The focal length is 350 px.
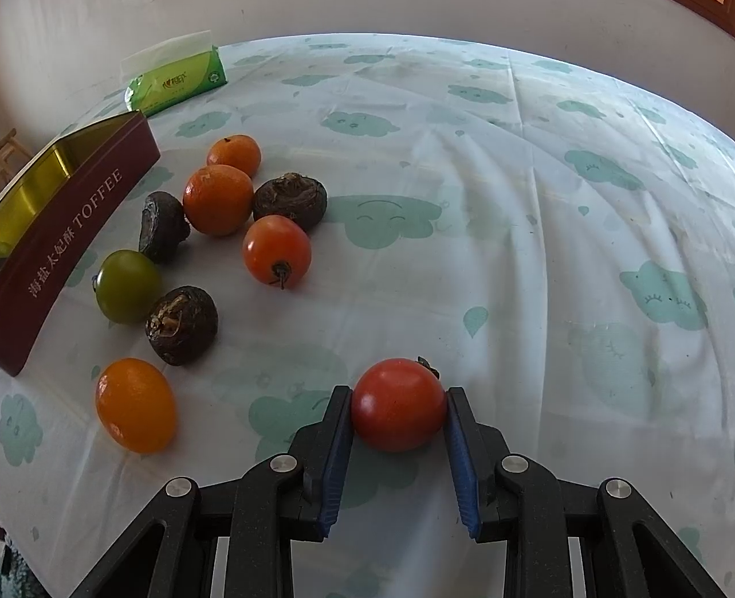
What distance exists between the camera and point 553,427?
11.5 cm

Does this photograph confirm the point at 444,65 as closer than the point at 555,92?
No

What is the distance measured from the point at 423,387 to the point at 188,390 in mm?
100

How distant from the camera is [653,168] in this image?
0.224 metres

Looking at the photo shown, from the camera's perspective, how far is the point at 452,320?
0.483 feet

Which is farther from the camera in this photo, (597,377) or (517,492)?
(597,377)

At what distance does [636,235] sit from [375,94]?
10.17 inches

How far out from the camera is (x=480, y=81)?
1.060 ft

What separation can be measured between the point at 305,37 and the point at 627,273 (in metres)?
0.630

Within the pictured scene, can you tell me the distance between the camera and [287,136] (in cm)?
25.6

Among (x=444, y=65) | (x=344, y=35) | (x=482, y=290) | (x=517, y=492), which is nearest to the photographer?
(x=517, y=492)

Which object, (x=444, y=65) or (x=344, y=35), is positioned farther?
(x=344, y=35)

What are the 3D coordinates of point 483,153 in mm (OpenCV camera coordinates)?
(80, -104, 225)

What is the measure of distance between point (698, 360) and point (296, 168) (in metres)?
0.270

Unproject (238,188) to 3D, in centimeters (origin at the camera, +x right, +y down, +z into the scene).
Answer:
(-6.8, -5.7, 17.0)

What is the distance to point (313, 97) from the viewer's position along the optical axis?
11.93 inches

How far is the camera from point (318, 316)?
0.154m

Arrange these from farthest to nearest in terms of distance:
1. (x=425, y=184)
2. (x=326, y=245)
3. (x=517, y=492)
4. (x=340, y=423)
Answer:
(x=425, y=184)
(x=326, y=245)
(x=340, y=423)
(x=517, y=492)

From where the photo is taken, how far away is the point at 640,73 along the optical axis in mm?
479

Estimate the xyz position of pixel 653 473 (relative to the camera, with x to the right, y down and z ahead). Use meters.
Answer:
(0.116, 0.072, 0.095)

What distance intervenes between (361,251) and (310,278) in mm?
29

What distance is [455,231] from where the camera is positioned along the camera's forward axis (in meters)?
0.179

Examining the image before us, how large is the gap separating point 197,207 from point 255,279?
51 mm
